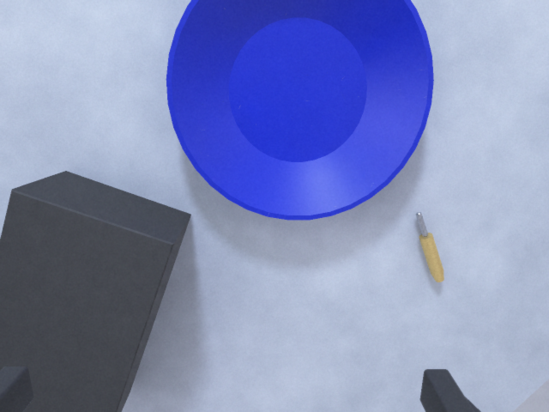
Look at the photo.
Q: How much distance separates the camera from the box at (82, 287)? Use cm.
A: 20.8
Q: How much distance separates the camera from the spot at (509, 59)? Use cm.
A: 24.6
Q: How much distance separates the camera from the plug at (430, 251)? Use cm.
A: 26.6
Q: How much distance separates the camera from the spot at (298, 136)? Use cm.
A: 24.8
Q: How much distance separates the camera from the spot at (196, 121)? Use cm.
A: 23.0
